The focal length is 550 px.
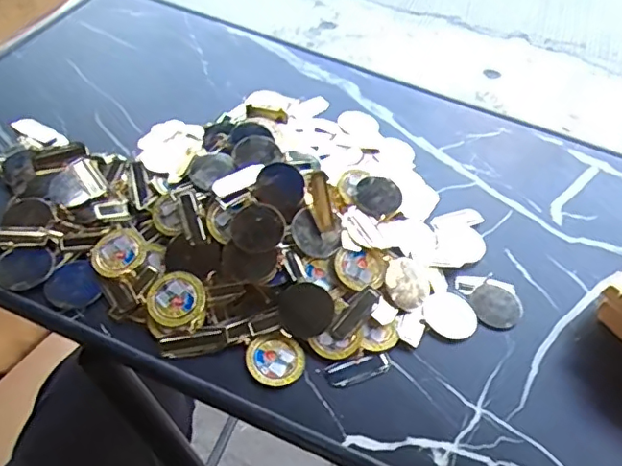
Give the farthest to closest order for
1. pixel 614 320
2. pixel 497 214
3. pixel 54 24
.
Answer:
pixel 54 24 → pixel 497 214 → pixel 614 320

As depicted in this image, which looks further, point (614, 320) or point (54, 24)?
point (54, 24)

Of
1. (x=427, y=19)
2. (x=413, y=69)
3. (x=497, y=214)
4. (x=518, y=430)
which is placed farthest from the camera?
(x=427, y=19)

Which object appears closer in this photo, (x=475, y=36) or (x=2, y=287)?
(x=2, y=287)

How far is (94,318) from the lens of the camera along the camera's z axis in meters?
0.36

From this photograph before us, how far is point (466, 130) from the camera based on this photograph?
538mm

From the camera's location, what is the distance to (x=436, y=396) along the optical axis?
0.36 metres

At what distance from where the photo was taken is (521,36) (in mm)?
2114

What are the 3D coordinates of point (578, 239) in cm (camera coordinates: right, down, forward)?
(22.5, 0.5, 47.0)

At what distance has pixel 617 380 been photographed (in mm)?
388

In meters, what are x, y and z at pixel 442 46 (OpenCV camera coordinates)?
(0.480, -0.684, 2.035)

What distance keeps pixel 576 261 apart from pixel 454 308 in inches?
4.96

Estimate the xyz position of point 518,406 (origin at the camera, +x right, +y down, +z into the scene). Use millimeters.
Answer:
(135, 113, 362)

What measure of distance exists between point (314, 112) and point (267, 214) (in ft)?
0.56

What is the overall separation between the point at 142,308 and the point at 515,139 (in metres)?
0.39

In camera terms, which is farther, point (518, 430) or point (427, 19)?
point (427, 19)

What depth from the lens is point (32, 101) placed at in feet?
1.60

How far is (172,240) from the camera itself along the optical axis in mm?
385

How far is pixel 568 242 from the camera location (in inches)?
18.33

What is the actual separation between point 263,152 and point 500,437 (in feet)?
0.83

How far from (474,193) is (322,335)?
0.21 metres

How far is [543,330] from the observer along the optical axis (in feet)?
1.32

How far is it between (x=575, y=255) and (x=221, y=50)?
0.44 metres
